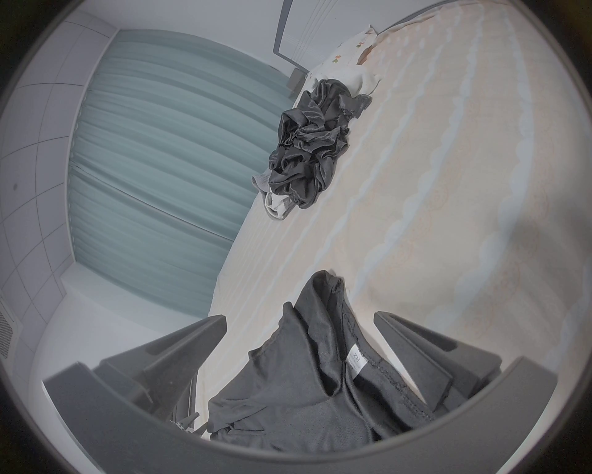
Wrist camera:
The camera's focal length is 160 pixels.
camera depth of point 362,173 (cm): 20
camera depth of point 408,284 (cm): 10
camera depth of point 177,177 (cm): 125
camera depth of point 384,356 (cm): 9
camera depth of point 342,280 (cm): 17
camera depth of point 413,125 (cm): 14
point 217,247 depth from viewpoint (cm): 167
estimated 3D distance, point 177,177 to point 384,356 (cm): 178
